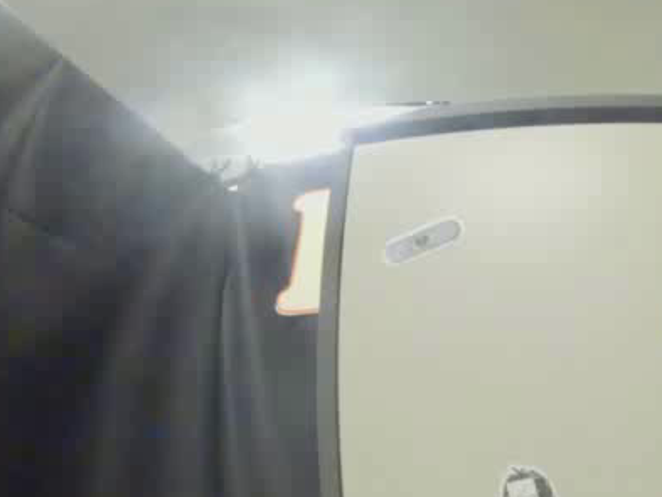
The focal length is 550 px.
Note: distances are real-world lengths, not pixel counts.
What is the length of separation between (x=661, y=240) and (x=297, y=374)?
0.797 meters

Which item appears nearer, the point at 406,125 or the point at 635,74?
the point at 406,125

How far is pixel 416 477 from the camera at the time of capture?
0.339 meters

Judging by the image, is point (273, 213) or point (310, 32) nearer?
point (273, 213)

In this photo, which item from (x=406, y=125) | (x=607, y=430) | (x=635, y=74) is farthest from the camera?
(x=635, y=74)

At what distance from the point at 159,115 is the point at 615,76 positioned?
7.711 feet

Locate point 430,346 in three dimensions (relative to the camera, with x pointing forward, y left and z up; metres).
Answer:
(0.373, -0.069, -0.078)

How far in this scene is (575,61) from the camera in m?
2.156

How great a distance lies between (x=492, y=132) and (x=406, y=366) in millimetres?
227

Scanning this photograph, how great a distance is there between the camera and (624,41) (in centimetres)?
194.6

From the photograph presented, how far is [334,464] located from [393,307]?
13.5 cm

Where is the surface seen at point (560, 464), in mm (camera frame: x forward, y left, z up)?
(301, -141, -156)

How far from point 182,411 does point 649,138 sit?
36.95 inches

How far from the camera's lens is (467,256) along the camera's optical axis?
391 millimetres

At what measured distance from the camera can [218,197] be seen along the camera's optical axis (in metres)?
1.278

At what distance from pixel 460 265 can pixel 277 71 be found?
247.0 centimetres

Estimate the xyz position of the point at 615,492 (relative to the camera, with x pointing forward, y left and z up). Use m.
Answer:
(0.278, -0.172, -0.174)

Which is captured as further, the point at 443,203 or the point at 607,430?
the point at 443,203

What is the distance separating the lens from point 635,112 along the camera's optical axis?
39.8 cm

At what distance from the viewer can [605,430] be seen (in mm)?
298

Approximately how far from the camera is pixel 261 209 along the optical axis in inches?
50.38

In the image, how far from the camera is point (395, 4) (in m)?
2.068

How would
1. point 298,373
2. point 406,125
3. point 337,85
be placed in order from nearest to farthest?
1. point 406,125
2. point 298,373
3. point 337,85
